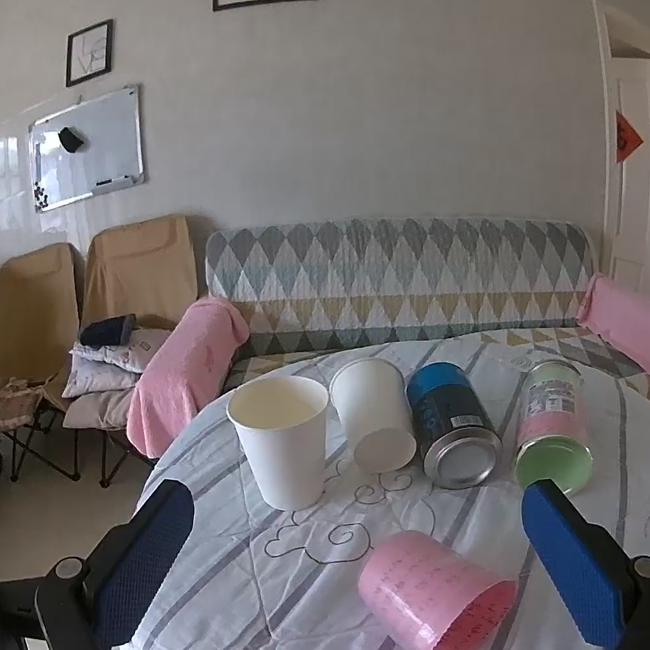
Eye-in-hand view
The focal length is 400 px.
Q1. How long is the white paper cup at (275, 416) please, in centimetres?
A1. 10.1

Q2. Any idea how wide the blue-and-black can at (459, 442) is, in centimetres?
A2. 6.0

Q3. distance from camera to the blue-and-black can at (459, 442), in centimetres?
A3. 28.7

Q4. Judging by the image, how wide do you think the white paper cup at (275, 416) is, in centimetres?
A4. 5.9

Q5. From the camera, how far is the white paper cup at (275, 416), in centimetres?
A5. 28.0

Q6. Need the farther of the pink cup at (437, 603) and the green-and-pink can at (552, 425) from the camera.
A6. green-and-pink can

